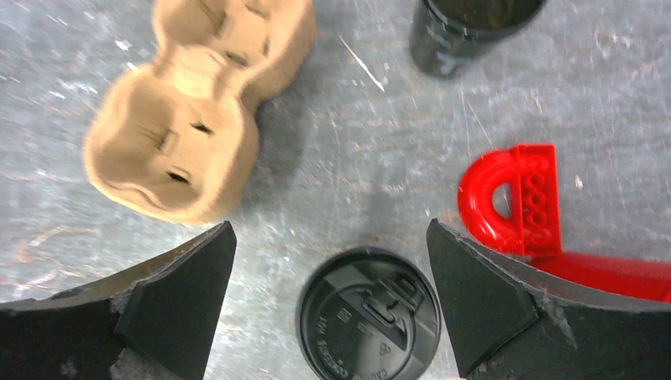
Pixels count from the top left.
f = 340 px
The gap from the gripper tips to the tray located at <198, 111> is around 17.4cm.
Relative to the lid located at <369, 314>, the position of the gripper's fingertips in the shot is higher.
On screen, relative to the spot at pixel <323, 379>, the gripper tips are higher.
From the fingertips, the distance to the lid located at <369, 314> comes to 8.1cm.
